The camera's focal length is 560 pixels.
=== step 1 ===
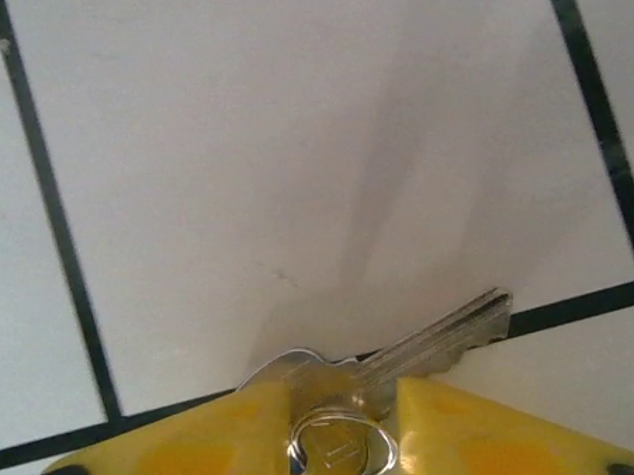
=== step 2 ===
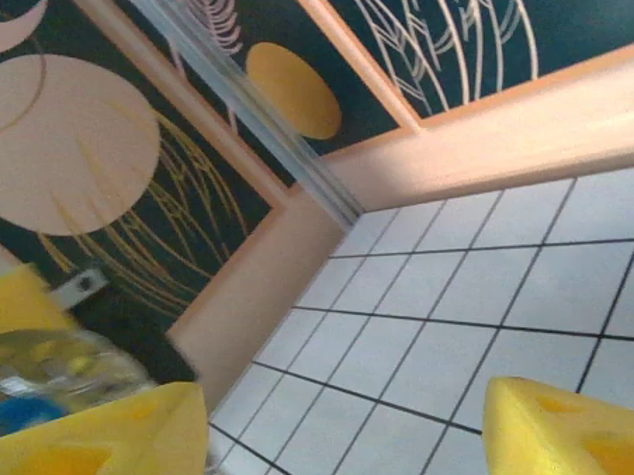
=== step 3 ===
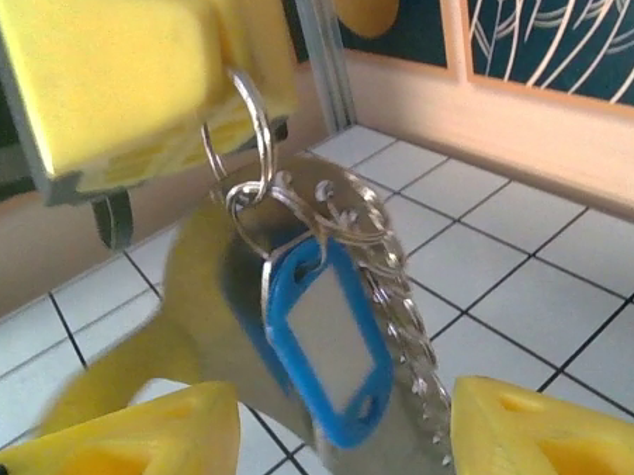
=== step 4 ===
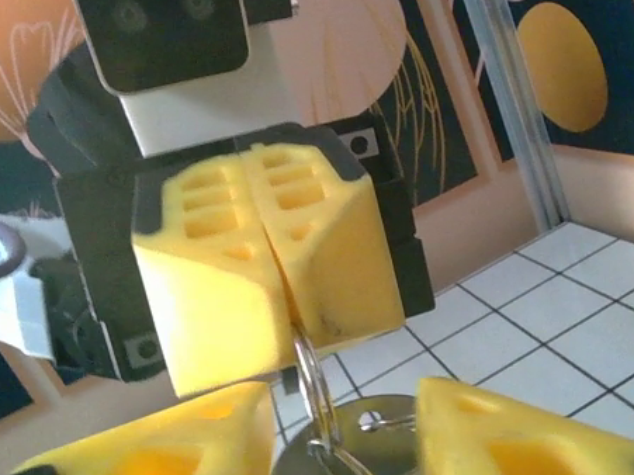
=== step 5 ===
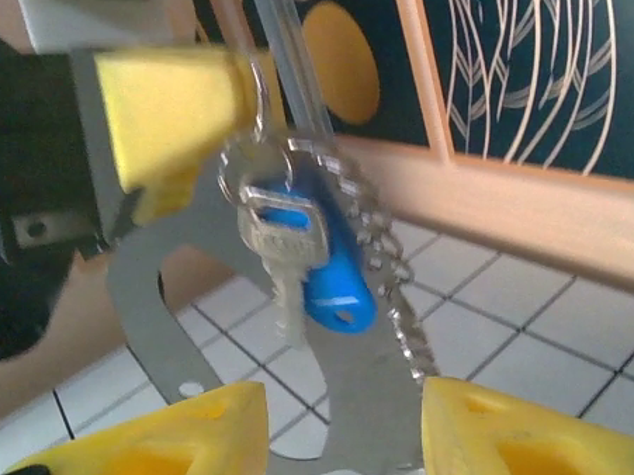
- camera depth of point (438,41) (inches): 24.4
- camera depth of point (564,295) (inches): 22.8
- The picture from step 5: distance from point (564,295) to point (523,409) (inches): 21.8
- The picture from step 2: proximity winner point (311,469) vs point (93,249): point (311,469)
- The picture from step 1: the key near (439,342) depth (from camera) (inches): 3.9
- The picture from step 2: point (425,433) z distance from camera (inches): 18.9
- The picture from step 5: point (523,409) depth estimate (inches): 3.0
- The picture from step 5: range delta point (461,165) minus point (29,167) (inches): 20.2
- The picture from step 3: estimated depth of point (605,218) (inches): 22.3
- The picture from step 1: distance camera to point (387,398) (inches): 3.9
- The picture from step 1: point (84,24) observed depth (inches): 4.2
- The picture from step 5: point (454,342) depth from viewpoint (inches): 22.5
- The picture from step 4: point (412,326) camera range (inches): 29.6
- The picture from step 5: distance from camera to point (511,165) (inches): 24.7
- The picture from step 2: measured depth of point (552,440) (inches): 2.7
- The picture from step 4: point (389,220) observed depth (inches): 6.8
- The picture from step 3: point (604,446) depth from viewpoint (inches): 2.8
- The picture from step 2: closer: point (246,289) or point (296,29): point (296,29)
